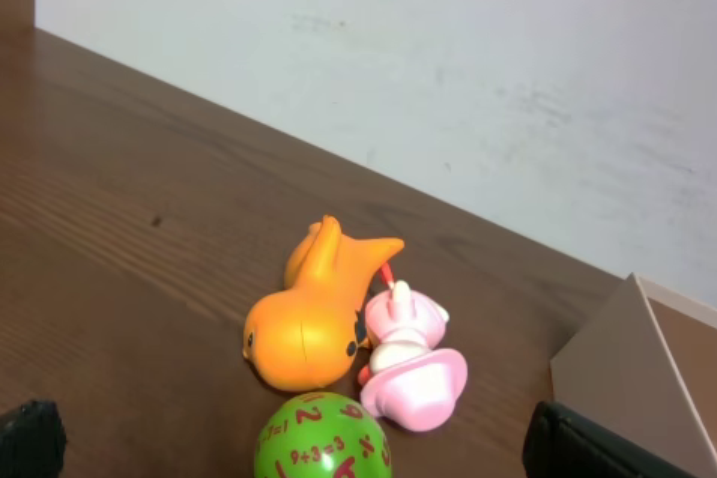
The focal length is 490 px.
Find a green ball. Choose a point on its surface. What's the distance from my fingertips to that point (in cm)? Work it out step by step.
Where the fingertips would meet: at (282, 428), depth ≈ 9.5 cm
Green ball: at (323, 474), depth ≈ 21.1 cm
Ahead = object depth − fingertip depth = 21.1 − 9.5 = 11.6 cm
Right of the fingertips ≈ 1.7 cm
Down from the fingertips ≈ 6.1 cm
Straight-line distance = √(ahead² + right² + down²) = √(11.6² + 1.7² + 6.1²) = 13.2 cm
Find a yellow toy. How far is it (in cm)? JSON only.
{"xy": [301, 337], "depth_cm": 27.5}
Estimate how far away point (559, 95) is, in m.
0.513
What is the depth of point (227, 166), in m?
0.518
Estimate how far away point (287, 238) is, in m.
0.447
